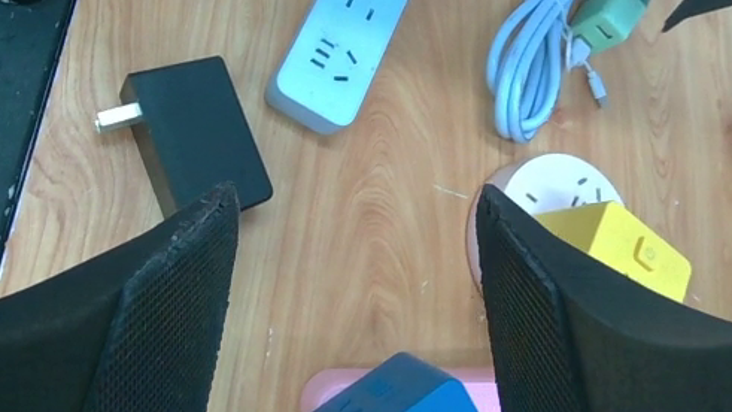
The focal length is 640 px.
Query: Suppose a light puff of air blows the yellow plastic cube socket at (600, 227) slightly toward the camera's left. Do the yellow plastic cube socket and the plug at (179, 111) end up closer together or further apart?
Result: closer together
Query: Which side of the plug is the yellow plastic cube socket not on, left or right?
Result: left
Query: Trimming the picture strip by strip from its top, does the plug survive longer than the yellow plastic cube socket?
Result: no
